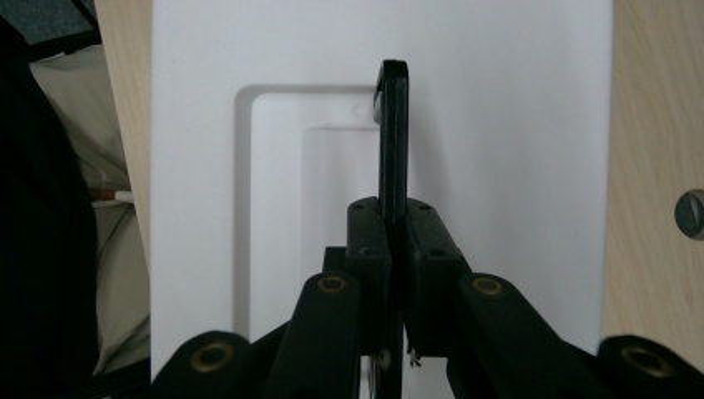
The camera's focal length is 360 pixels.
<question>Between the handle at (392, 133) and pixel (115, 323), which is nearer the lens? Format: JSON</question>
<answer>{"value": "handle at (392, 133)"}</answer>
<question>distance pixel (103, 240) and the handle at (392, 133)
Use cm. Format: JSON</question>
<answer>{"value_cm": 42.9}</answer>
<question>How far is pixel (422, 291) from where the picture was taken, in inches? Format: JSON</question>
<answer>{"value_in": 3.1}</answer>
